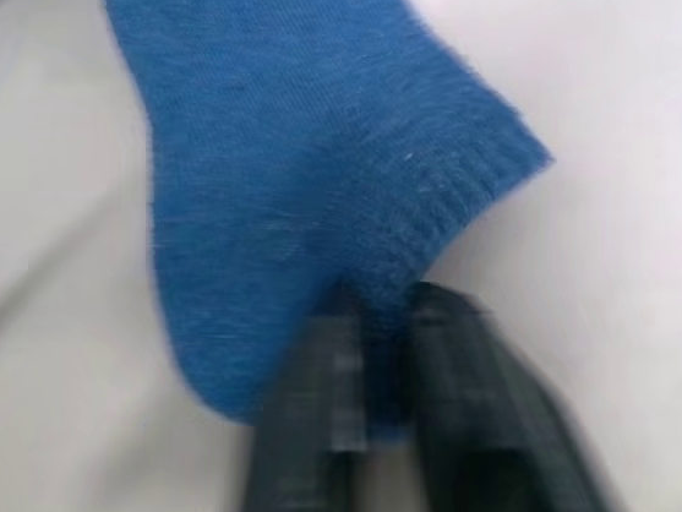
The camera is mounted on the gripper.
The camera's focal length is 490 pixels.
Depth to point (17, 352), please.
Approximately 4.1 in.

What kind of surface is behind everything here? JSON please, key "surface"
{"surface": "plain whitish surface"}

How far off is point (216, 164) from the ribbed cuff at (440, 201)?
Approximately 2.0 in.

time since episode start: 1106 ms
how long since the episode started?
It's been 1106 ms since the episode started.

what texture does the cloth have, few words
fine knit, slightly fuzzy

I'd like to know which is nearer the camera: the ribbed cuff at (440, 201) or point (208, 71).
The ribbed cuff at (440, 201).

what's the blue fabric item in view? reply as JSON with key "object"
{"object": "sock"}

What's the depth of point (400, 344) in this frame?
Approximately 3.1 in.

